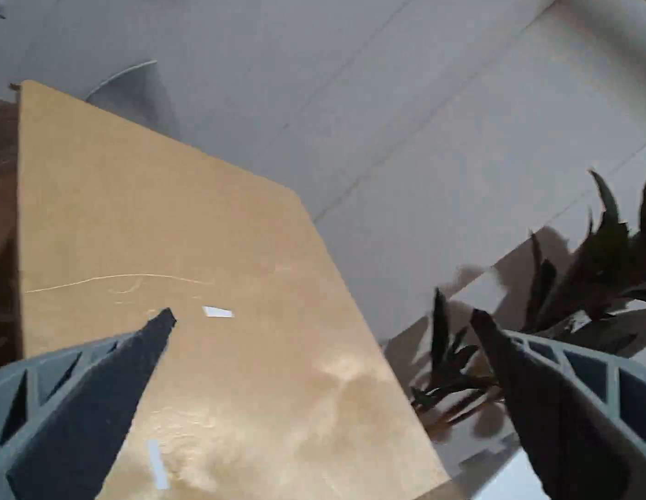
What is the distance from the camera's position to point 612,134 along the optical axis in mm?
1550

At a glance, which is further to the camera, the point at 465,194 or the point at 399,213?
the point at 399,213

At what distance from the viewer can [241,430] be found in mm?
483

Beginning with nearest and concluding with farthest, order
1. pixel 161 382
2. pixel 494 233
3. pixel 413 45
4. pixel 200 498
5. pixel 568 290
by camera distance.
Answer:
1. pixel 200 498
2. pixel 161 382
3. pixel 568 290
4. pixel 494 233
5. pixel 413 45

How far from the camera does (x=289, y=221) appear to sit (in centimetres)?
89.8

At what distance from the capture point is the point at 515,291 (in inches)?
59.59

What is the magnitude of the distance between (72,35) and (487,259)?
5.882 feet

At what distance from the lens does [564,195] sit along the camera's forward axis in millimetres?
1624

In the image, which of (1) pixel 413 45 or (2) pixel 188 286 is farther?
(1) pixel 413 45

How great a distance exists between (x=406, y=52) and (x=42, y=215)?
6.000 feet

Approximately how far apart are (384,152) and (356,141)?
16.0cm

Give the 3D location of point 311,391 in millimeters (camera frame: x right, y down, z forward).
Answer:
(-16, 191, 609)

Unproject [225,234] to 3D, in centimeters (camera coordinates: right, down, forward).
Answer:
(-15.5, -2.2, 70.2)

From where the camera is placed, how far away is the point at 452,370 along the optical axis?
138.4 cm

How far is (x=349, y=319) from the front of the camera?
0.82 meters

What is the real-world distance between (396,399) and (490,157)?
54.13 inches

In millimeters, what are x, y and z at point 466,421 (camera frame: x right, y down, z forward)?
(493, 600, 1545)

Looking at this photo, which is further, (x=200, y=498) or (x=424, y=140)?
(x=424, y=140)

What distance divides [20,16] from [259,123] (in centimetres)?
112.8

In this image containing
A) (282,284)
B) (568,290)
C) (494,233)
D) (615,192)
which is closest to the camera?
(282,284)

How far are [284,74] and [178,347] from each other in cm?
178.0

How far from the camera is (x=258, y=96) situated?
2.07 metres

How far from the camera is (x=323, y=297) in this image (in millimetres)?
799
